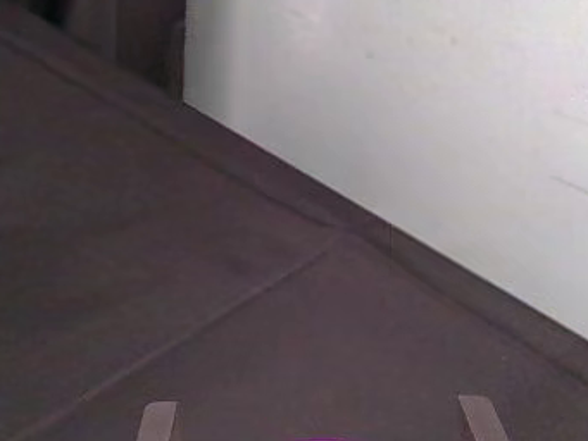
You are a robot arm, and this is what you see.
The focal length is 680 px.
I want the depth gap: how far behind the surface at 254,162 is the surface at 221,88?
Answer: 45.3 centimeters
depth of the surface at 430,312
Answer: 42.3 centimeters
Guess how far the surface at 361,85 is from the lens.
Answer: 80.8 centimeters
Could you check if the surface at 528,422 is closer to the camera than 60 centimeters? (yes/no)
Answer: yes
